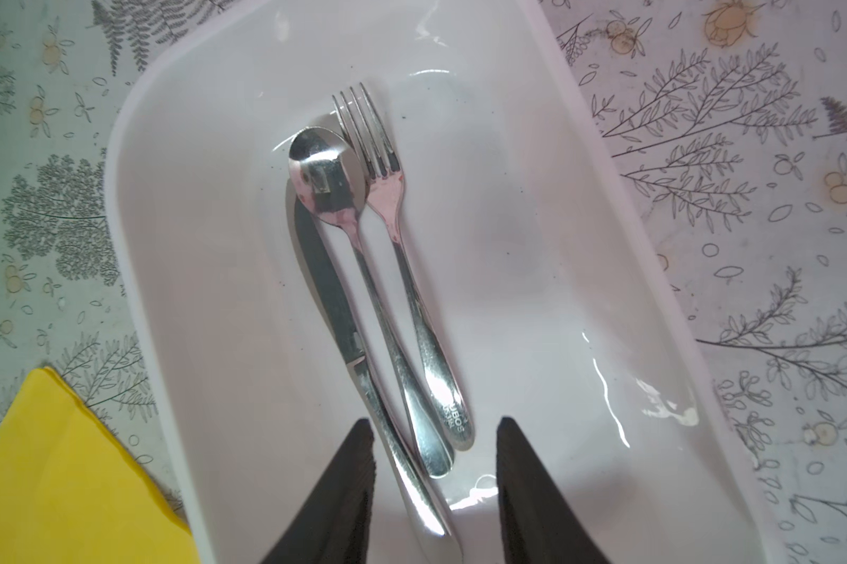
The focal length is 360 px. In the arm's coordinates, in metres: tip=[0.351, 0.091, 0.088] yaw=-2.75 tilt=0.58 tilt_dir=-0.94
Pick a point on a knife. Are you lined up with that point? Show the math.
Knife: pixel (428, 509)
Where the gripper would land: (456, 369)
Offset right in the picture ≈ -0.014 m
Offset up in the picture ≈ -0.062 m
Picture right, in the arm's axes = (cos(yaw), sin(yaw)) = (cos(-2.75), sin(-2.75)) = (-0.924, -0.382)
Picture up, in the arm's axes = (-sin(yaw), cos(yaw)) = (0.382, -0.924)
Move = offset right × picture right + offset up × picture up = -0.014 × (-0.924, -0.382) + (-0.062) × (0.382, -0.924) = (-0.011, 0.063) m
Target = tip + move = (0.351, 0.091) + (-0.011, 0.063) = (0.340, 0.154) m
Distance to move = √((-0.011)² + 0.063²) = 0.064 m
Lined up (within 0.02 m)? 0.064 ≥ 0.02, so no
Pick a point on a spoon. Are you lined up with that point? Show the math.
Spoon: pixel (325, 168)
Where the gripper would land: (456, 369)
Offset right in the picture ≈ -0.056 m
Offset up in the picture ≈ 0.086 m
Picture right, in the arm's axes = (cos(yaw), sin(yaw)) = (cos(-2.75), sin(-2.75)) = (-0.924, -0.382)
Picture up, in the arm's axes = (-sin(yaw), cos(yaw)) = (0.382, -0.924)
Move = offset right × picture right + offset up × picture up = -0.056 × (-0.924, -0.382) + 0.086 × (0.382, -0.924) = (0.085, -0.058) m
Target = tip + move = (0.351, 0.091) + (0.085, -0.058) = (0.436, 0.033) m
Distance to move = √(0.085² + (-0.058)²) = 0.103 m
Lined up (within 0.02 m)? 0.103 ≥ 0.02, so no
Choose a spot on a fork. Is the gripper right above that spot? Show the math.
Fork: pixel (382, 163)
Where the gripper would land: (456, 369)
Offset right in the picture ≈ -0.036 m
Offset up in the picture ≈ 0.094 m
Picture right, in the arm's axes = (cos(yaw), sin(yaw)) = (cos(-2.75), sin(-2.75)) = (-0.924, -0.382)
Picture up, in the arm's axes = (-sin(yaw), cos(yaw)) = (0.382, -0.924)
Move = offset right × picture right + offset up × picture up = -0.036 × (-0.924, -0.382) + 0.094 × (0.382, -0.924) = (0.069, -0.073) m
Target = tip + move = (0.351, 0.091) + (0.069, -0.073) = (0.420, 0.018) m
Distance to move = √(0.069² + (-0.073)²) = 0.100 m
Lined up (within 0.02 m)? 0.100 ≥ 0.02, so no
